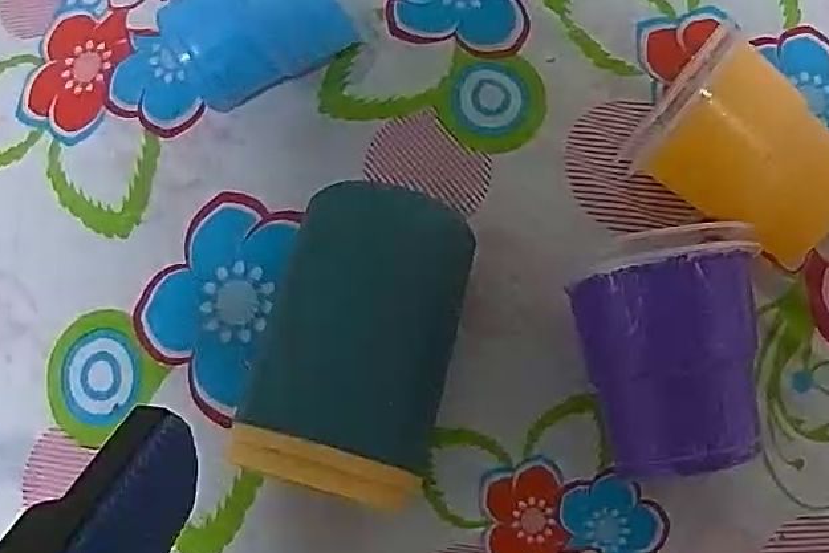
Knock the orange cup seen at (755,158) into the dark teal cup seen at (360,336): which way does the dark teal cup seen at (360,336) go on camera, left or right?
left
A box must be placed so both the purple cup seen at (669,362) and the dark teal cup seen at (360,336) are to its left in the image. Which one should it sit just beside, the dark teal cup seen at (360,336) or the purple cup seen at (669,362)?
the purple cup
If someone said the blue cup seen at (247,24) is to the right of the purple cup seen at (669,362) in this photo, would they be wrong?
yes
